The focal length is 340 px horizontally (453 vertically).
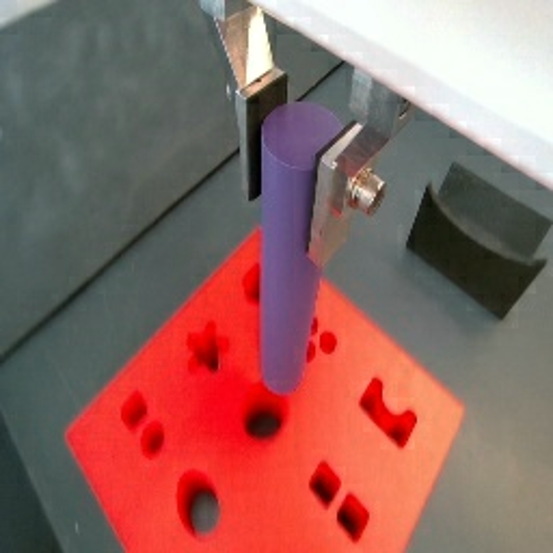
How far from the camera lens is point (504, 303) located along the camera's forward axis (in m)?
0.353

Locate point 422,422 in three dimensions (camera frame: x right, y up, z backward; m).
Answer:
(0.121, -0.086, -0.268)

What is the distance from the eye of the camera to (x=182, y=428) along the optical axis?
26.8 centimetres

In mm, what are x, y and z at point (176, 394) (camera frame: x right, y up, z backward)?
(-78, -72, -281)

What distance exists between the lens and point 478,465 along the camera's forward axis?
0.300 meters

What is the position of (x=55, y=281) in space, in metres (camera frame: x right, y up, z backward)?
(-0.239, -0.002, -0.373)

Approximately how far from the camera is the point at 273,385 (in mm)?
246

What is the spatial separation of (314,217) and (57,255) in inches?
13.82

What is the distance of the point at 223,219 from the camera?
43.8 cm

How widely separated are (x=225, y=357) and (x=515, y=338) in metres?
0.305

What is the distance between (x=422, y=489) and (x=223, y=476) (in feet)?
0.481

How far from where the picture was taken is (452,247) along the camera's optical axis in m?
0.367

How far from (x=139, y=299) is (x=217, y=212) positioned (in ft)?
0.422

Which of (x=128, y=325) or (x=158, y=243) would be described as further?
(x=158, y=243)

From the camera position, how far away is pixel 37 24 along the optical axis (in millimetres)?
360

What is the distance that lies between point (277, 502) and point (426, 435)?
0.122 metres

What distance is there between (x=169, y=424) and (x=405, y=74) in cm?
25.6

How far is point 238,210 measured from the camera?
1.460ft

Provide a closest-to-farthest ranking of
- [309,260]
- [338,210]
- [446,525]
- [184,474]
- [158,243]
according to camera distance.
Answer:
1. [338,210]
2. [309,260]
3. [184,474]
4. [446,525]
5. [158,243]

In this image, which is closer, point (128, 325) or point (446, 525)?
point (446, 525)

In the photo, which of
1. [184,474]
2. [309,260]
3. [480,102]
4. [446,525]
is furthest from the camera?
[446,525]

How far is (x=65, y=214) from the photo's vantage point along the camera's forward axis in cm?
37.8

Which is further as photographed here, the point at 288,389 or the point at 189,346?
the point at 189,346
